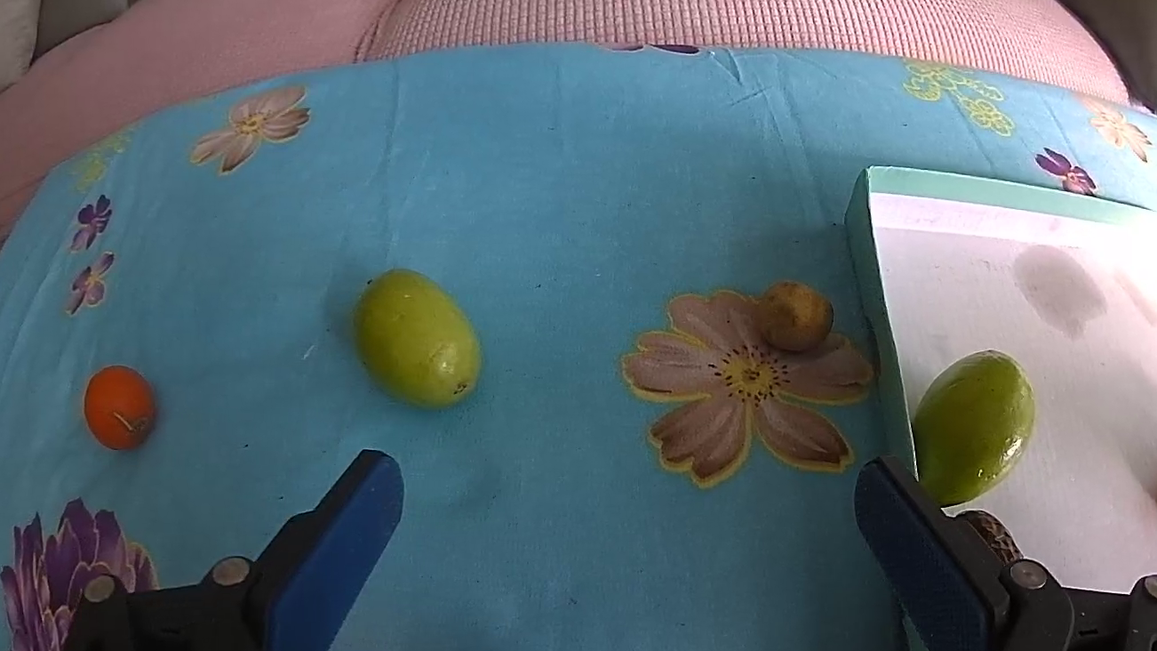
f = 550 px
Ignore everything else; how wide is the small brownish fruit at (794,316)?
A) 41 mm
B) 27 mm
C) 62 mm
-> B
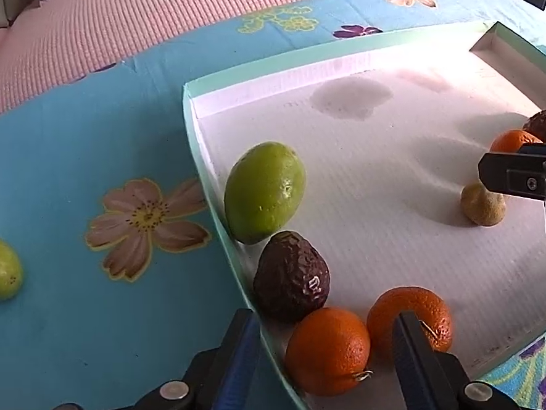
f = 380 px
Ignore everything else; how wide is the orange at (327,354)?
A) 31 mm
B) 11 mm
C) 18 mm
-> A
